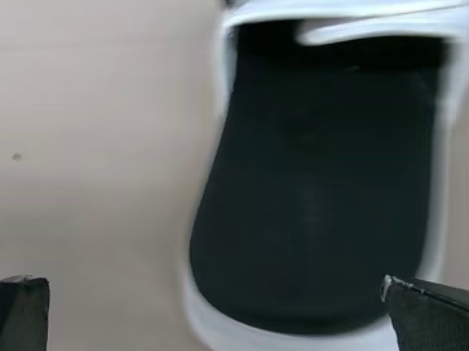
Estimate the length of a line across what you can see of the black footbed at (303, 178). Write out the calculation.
Real span ≈ 6.6 cm
Edges: (212, 167), (429, 194)
Span in pixels = √((429 - 212)² + (194 - 167)²) = 219 px
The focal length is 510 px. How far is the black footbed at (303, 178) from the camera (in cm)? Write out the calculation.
Depth = focal length × real span / span in pixels = 510 × 6.6 / 219 = 15.4 cm
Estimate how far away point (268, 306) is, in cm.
13.8
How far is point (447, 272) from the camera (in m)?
0.15
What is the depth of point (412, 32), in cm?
16.3
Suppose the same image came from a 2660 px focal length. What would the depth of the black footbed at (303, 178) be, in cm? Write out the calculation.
Depth = focal length × real span / span in pixels = 2660 × 6.6 / 219 = 80.2 cm
